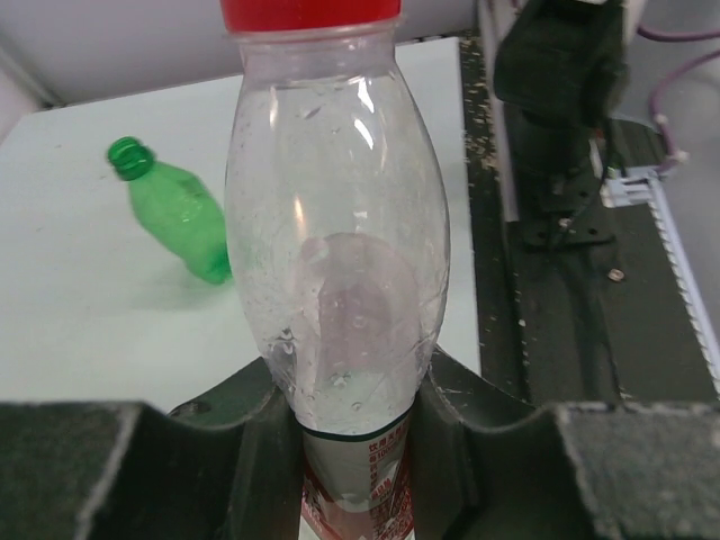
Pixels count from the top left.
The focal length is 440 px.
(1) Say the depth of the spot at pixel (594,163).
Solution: 15.7 in
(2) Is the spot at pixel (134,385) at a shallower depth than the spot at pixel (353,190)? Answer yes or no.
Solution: no
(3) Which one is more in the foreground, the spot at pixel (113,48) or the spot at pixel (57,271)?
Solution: the spot at pixel (57,271)
